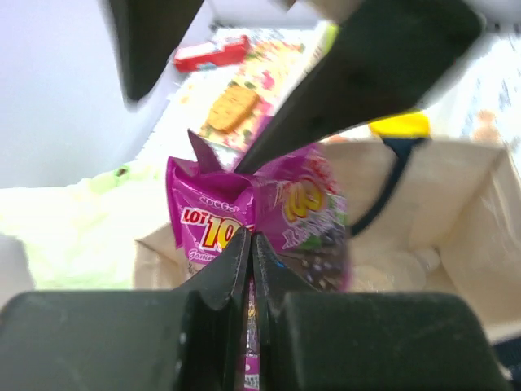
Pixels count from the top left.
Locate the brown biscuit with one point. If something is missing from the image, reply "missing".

(229, 108)

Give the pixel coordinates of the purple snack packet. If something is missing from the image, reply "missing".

(277, 212)

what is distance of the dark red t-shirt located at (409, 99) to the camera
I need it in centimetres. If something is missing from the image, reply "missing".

missing

